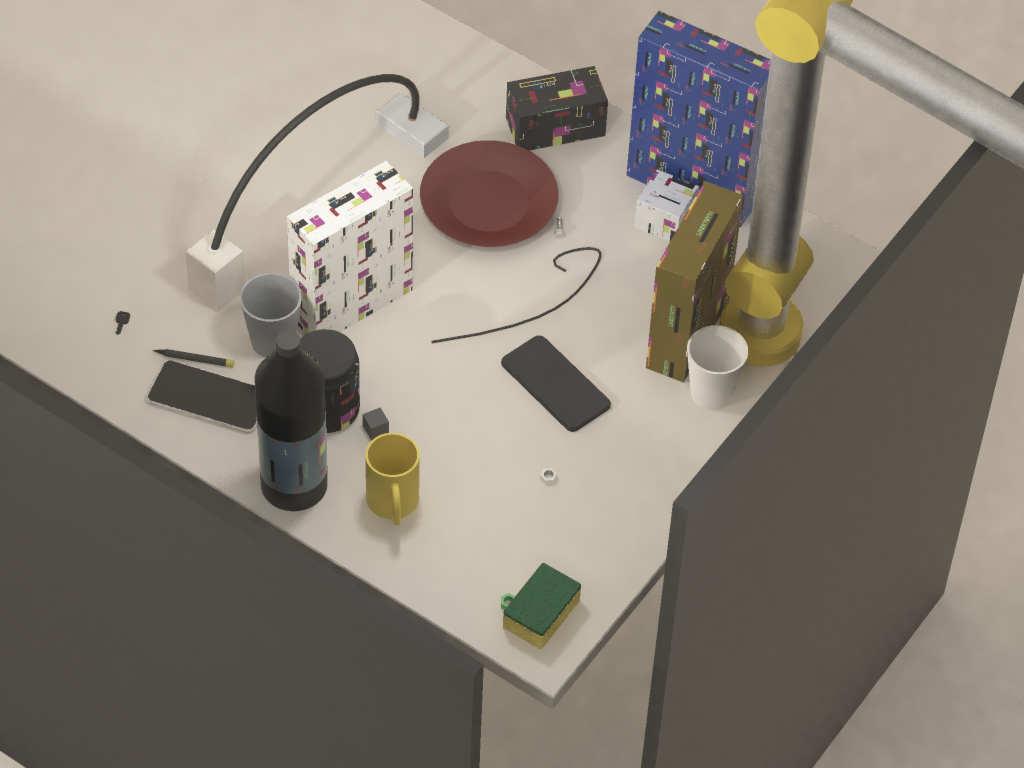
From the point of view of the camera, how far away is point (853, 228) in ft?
17.994

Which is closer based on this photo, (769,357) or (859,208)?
(769,357)

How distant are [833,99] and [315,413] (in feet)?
5.971

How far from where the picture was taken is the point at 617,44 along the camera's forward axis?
571.7cm

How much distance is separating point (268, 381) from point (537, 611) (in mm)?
449

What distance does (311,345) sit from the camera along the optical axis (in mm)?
4270

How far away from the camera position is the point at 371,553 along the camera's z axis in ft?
13.861

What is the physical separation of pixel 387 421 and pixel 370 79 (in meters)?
0.468

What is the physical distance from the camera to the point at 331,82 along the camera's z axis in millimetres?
4707

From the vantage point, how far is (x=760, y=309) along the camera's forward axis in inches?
170.58

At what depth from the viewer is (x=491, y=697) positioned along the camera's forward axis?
4919mm

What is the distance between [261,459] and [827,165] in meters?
1.675

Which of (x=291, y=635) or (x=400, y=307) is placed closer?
(x=291, y=635)

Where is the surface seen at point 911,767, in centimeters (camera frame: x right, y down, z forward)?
(59.5, 57.2, 486.8)

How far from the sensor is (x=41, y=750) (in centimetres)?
473.6

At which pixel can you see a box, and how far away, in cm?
(352,249), 431.5 cm

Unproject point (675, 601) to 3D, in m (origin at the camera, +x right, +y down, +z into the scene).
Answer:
(0.187, 0.249, 3.738)

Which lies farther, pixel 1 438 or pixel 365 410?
pixel 365 410
